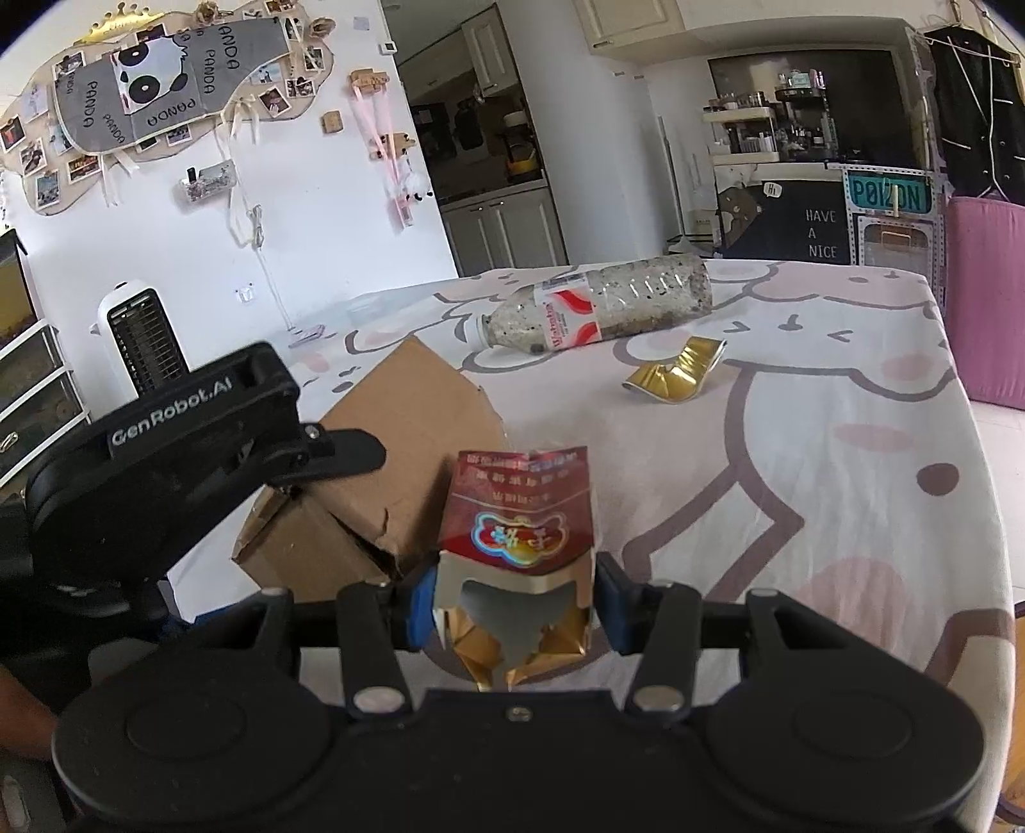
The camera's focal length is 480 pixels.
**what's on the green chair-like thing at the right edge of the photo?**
that upholstered thing at the right edge is pink, not green, and dark clothing hangs just above it.

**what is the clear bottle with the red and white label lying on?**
it's lying on the table with the cartoon-patterned cloth.

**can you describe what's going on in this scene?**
a black gripper is holding a small red and gold box over a table covered with a pale cartoon-print cloth. a brown cardboard box, a bottle on its side and a bit of gold foil are also on the table. behind it there's a white wall with a photo display, some cabinets and shelves.

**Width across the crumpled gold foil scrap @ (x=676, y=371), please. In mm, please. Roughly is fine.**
28 mm

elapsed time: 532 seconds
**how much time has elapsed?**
532 seconds

